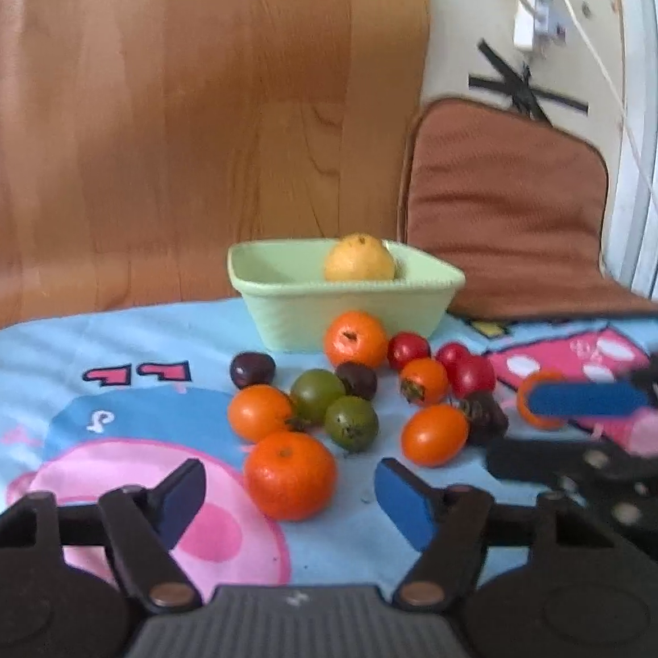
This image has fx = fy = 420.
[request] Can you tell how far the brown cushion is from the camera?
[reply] It's 45.3 cm away.
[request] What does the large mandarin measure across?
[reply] I'd estimate 3.8 cm.
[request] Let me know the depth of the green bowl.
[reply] It's about 27.1 cm away.
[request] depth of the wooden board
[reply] 34.5 cm, roughly.
